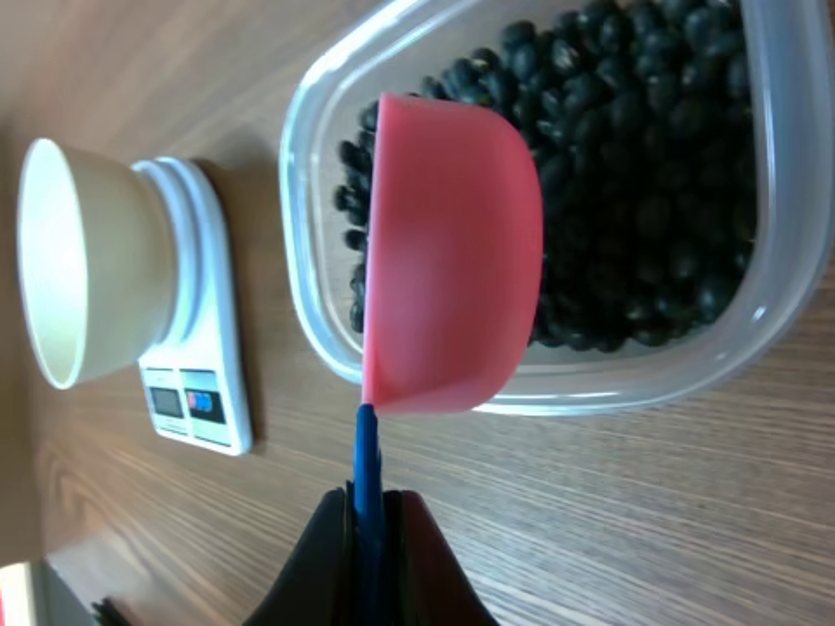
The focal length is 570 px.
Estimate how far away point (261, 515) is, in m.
0.401
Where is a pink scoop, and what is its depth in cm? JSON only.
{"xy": [456, 214], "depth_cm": 10.9}
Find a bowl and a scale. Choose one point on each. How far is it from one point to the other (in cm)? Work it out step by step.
Bowl: pixel (96, 249), depth ~ 32.3 cm
Scale: pixel (190, 366), depth ~ 41.3 cm
Difference in the image plane ~ 8.0 cm
Depth difference = 41.3 - 32.3 = 9.0 cm
Distance = sqrt(difference in the image plane**2 + depth difference**2) = sqrt(8.0**2 + 9.0**2) = 12.0 cm
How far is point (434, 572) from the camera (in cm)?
6.6
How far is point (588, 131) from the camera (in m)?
0.144
